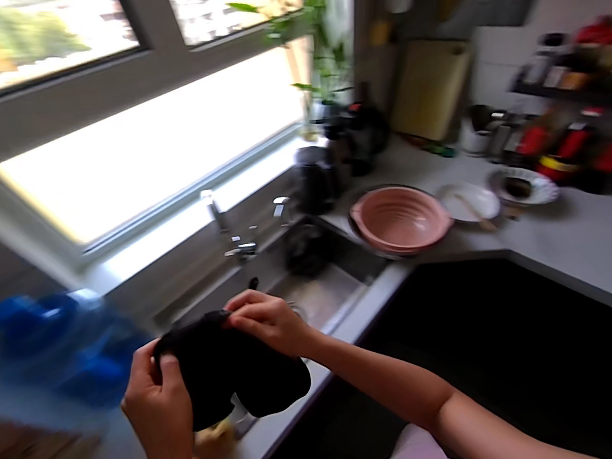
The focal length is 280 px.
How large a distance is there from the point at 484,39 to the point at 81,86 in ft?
4.543

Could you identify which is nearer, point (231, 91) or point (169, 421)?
point (169, 421)

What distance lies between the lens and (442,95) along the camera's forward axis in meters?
1.216

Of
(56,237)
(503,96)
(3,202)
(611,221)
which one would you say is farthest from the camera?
(503,96)

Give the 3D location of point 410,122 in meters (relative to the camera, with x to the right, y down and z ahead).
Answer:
(0.524, -0.538, 1.389)

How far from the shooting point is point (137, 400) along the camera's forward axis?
303mm

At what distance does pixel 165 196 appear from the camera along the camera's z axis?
1025 mm

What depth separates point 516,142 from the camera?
1.048 meters

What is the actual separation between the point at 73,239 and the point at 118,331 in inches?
14.03

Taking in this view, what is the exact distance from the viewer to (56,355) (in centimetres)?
53.7

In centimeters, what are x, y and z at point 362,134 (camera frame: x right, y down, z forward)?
(22.7, -38.1, 110.6)

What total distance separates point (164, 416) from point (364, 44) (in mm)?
1362

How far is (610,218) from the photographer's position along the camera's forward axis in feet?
2.734

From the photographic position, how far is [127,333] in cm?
65.0

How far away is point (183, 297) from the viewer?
939 millimetres

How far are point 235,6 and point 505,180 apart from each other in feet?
3.468

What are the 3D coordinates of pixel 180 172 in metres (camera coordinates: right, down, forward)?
(-0.477, -0.217, 1.050)

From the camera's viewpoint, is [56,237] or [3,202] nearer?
[3,202]

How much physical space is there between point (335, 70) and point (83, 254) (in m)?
1.092

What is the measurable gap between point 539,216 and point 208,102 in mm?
1177

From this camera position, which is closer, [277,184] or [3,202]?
[3,202]

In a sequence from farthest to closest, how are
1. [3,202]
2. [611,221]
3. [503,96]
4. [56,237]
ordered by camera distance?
[503,96]
[611,221]
[56,237]
[3,202]

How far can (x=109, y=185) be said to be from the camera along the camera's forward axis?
0.879 metres
